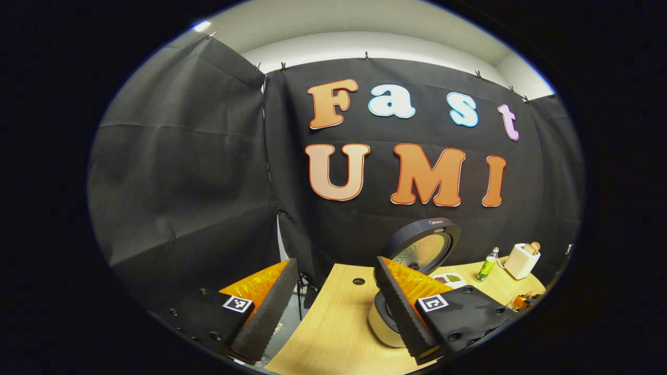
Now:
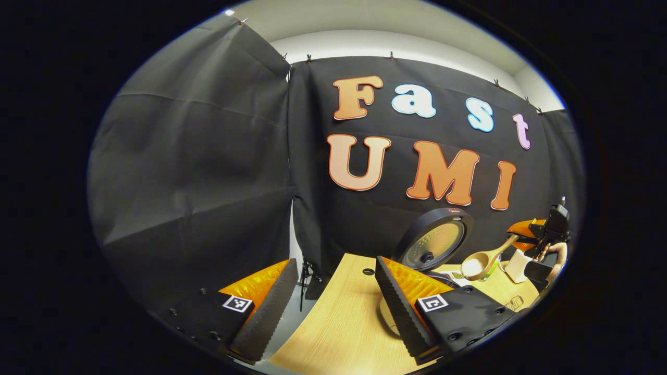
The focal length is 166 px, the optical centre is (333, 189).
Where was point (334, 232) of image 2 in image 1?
[322, 243]
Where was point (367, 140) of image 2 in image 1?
[345, 148]
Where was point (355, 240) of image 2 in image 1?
[343, 250]
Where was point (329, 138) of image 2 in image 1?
[307, 149]
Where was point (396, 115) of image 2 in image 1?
[373, 118]
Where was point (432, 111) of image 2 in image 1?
[412, 111]
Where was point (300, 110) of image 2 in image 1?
[276, 121]
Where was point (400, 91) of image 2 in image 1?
[377, 93]
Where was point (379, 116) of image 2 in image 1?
[356, 122]
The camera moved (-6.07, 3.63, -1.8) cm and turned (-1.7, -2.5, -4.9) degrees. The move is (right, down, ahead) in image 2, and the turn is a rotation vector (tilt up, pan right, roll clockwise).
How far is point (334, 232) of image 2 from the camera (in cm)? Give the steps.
Same point in image 1: (322, 243)
Lens distortion: too large to triangulate
Depth by eye: about 106.5 cm
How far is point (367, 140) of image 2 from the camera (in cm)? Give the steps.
Same point in image 1: (345, 148)
Lens distortion: too large to triangulate
Depth by eye: about 82.5 cm
